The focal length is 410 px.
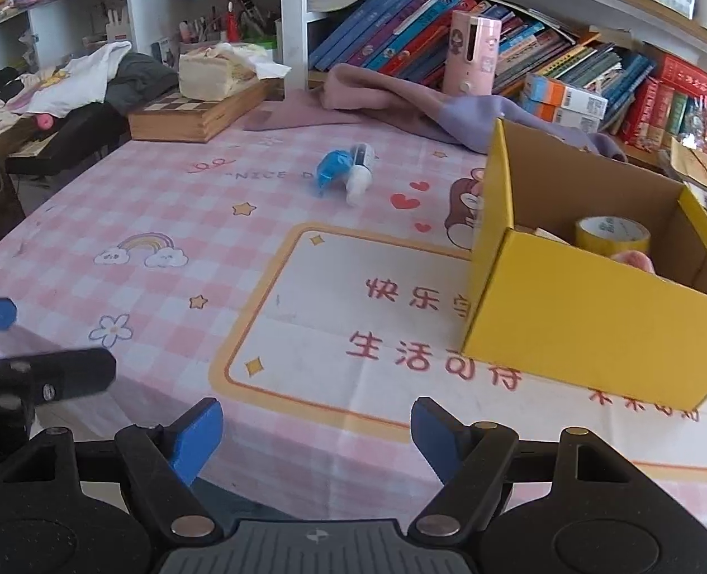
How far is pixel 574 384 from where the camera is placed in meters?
0.295

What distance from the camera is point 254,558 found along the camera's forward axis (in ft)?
0.155

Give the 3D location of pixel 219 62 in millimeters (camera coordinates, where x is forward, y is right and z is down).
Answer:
(529, -188, -333)

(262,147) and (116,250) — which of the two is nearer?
(116,250)

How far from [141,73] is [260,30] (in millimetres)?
283

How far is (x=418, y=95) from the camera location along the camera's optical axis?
22.83 inches

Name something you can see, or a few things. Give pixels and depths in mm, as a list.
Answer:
- worktop (240,247): 390 mm
- yellow box (603,320): 247 mm
- blue toy (337,172): 454 mm

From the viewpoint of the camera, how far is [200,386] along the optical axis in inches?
10.83

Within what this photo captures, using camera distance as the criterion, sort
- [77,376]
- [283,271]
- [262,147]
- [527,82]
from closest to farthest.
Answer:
[77,376] → [283,271] → [262,147] → [527,82]

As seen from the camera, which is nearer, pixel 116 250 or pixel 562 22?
pixel 116 250

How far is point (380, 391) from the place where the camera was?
0.285 metres

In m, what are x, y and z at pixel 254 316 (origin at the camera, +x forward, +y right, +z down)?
(0.327, -0.079, 0.023)

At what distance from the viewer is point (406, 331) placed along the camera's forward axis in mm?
326

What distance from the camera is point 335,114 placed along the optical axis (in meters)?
0.624

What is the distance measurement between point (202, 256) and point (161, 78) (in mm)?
553

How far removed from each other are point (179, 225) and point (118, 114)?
467mm

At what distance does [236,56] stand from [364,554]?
2.043 ft

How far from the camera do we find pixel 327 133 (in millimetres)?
605
